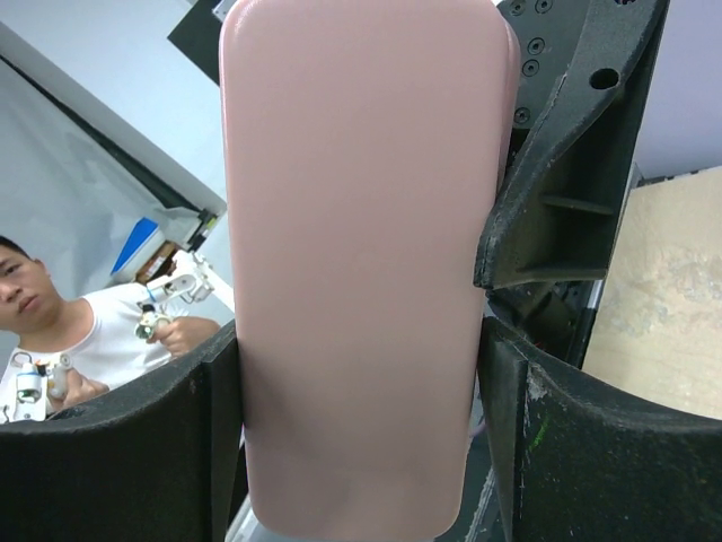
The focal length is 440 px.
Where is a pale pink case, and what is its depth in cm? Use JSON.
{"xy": [367, 107], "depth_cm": 10.2}
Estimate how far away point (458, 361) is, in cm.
12.0
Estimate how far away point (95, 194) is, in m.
2.36
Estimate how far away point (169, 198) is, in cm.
255.0
